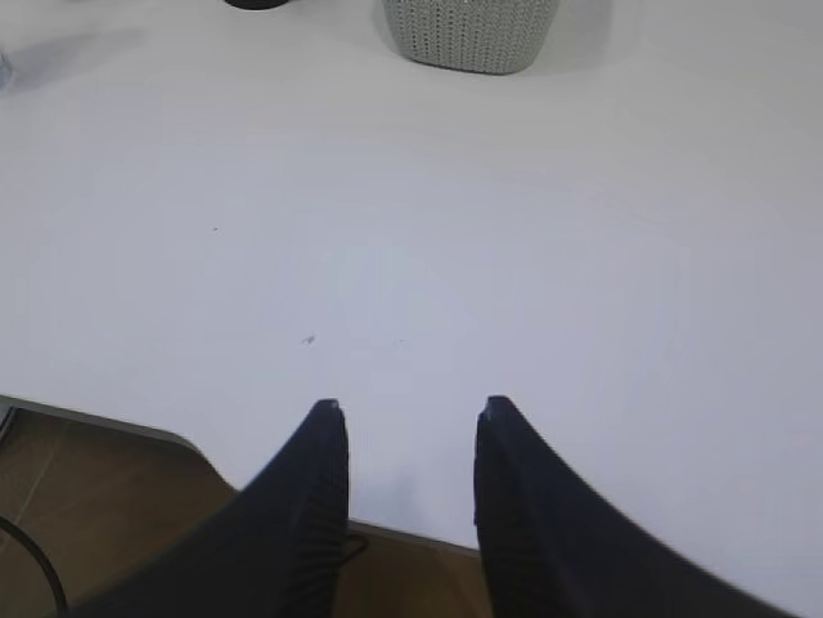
The planar move that aligns the end effector with the basket at (475, 31) is 0.062m right and 0.048m up.
The along-axis distance from the fingertips to the basket at (475, 31) works out to 0.435m.
